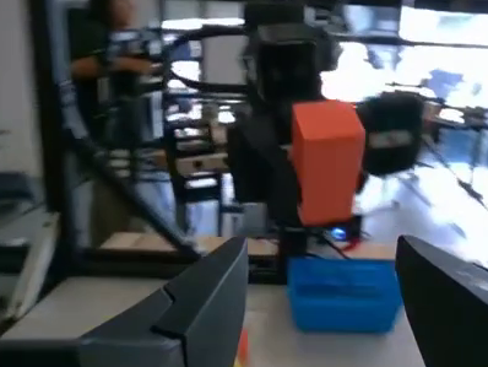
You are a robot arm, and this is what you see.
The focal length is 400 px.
Prompt: Sideways adjustment for the blue bin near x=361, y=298? Report lengths in m.
Response: Taken left-right from the claw, the blue bin is located 0.074 m to the right.

Prompt: In the camera's picture, would you move the gripper up or down to point at the orange-red block?
Response: Going by the hand-eye camera, the hand must shift toward the orange-red block up.

Prompt: Project the fingertip-to-orange-red block vector onto the approach axis: how long is it? Report lengths in m.
Response: Measured along the approach axis, the fingertips are short of the orange-red block by 0.090 m.

Prompt: How far forward must the end effector still travel before its fingertips draw level with the blue bin? Report lengths in m.
Response: Only counting the approach direction, the blue bin is forward of the fingertip plane by 0.331 m.

Prompt: Up or down in the image to point at the blue bin?
Response: In the wrist camera frame, the gripper points at the blue bin by going down.

